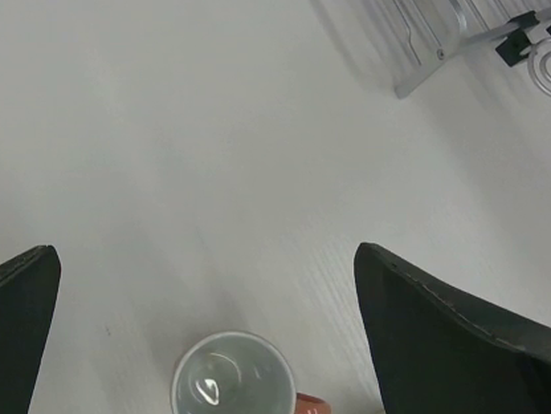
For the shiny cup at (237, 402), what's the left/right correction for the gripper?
From here, 23 mm to the right.

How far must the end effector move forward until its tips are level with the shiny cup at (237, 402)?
34 mm more.

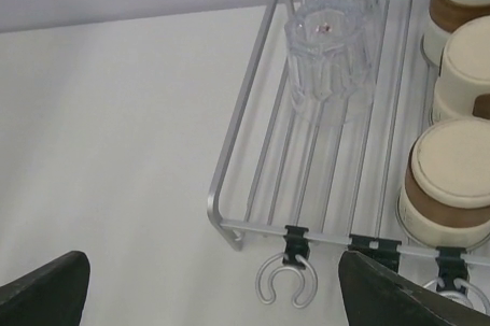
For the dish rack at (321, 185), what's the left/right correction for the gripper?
From here, 105 mm to the right.

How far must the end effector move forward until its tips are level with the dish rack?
213 mm more.

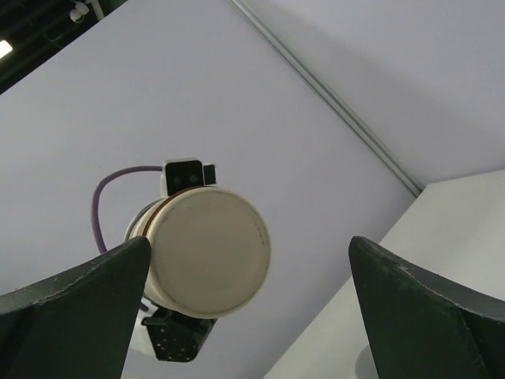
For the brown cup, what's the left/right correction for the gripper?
From here, 145 mm to the right.

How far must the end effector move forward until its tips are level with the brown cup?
27 mm more.

